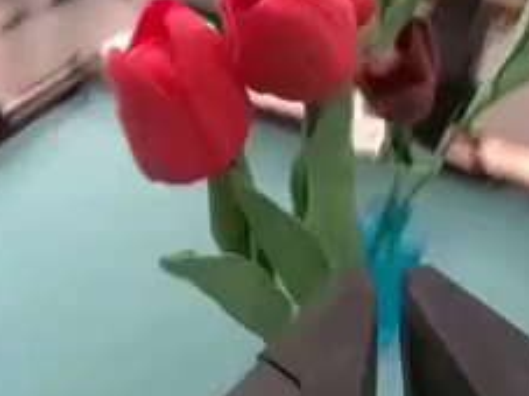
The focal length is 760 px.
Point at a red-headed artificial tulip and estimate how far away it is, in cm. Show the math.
Location: (290, 26)
Endpoints: (222, 16), (355, 16)
Apparent size = 355 - 222 = 133 px
Real size ≈ 3.5 cm
Depth = focal length × real size / apparent size = 760 × 3.5 / 133 = 20.0 cm
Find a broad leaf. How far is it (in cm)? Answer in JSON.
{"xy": [229, 278], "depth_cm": 22.9}
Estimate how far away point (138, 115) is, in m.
0.189
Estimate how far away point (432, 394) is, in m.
0.083
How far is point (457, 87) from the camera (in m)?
0.734
